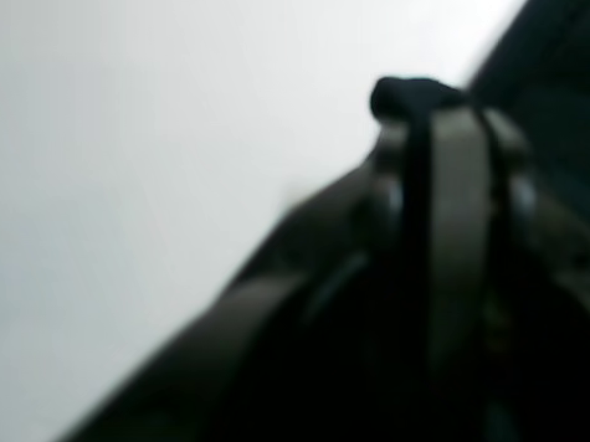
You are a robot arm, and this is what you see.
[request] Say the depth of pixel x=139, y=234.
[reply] 0.192 m.
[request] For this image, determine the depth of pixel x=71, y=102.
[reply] 0.195 m.
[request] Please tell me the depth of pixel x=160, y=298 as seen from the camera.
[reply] 0.192 m.
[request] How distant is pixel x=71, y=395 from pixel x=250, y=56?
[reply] 0.102 m.
